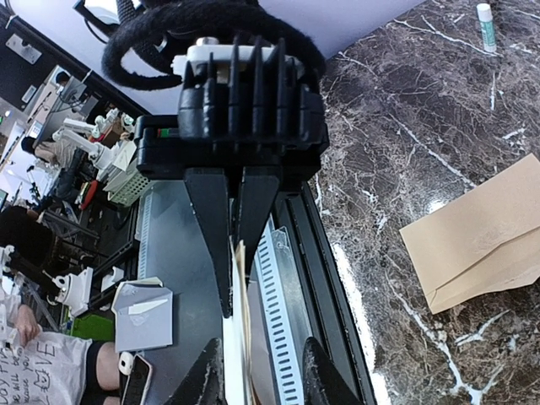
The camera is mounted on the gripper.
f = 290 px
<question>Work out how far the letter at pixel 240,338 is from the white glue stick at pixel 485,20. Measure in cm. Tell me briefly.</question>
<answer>The distance is about 53.9 centimetres.</answer>
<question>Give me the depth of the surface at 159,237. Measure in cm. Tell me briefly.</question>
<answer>The camera is 69.5 centimetres from the surface at 159,237.</answer>
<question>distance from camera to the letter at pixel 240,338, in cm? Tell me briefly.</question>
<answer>Somewhere near 11.9 centimetres.</answer>
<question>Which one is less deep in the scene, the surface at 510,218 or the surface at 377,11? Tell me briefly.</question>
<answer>The surface at 510,218 is closest.</answer>
